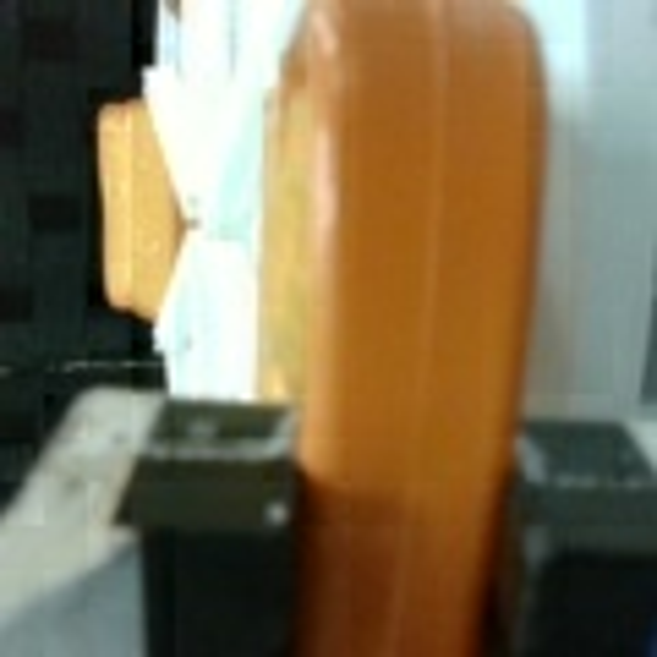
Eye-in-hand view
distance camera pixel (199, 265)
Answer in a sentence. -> From the look of it, pixel (199, 265) is 8.4 inches from the camera.
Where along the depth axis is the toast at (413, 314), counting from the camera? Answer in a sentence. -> From the lens, the toast at (413, 314) is about 2.1 inches away.
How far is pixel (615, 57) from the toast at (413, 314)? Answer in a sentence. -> The distance of pixel (615, 57) from the toast at (413, 314) is about 2.1 inches.
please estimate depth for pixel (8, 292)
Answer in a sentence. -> From the viewpoint of this photo, pixel (8, 292) is 24.3 inches away.
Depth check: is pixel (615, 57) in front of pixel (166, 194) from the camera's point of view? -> Yes.
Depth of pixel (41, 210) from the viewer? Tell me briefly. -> The distance from the camera to pixel (41, 210) is 23.6 inches.
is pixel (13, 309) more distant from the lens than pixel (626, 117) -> Yes.
